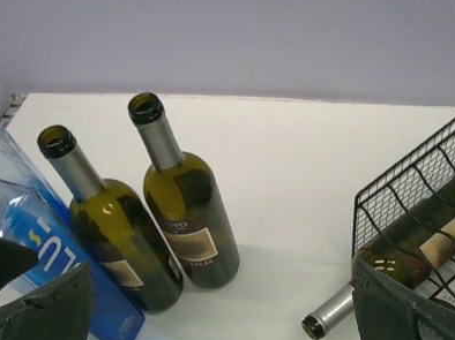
Which way in the image should the blue bottle at (5, 211) be dragged so it ends up nearer the wine bottle at (449, 217), right or left?

Right.

If the gripper moved a little to the right in this view, would it get closer to the wine bottle at (449, 217)?

Yes.

